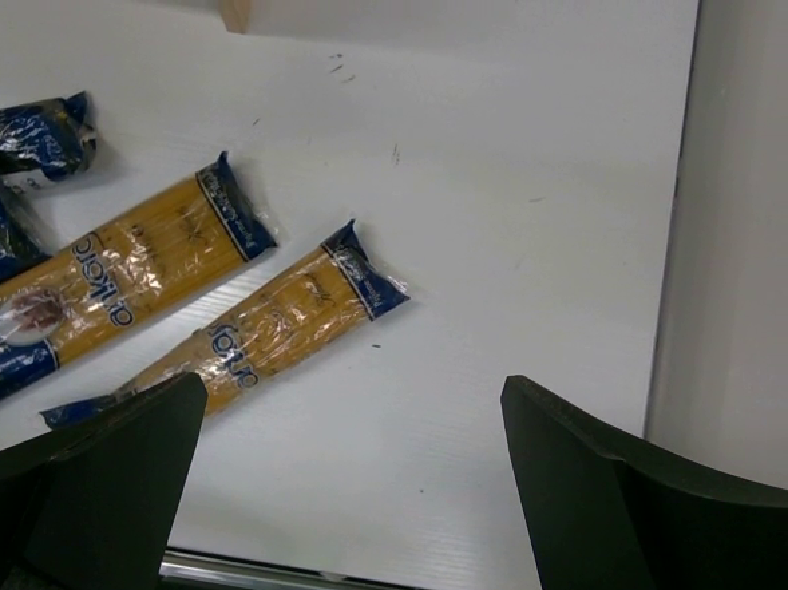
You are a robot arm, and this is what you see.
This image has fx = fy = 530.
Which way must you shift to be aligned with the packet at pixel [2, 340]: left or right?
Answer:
From what I can see, left.
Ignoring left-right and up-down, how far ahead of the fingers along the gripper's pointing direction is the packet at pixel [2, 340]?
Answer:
15.5 centimetres or so.
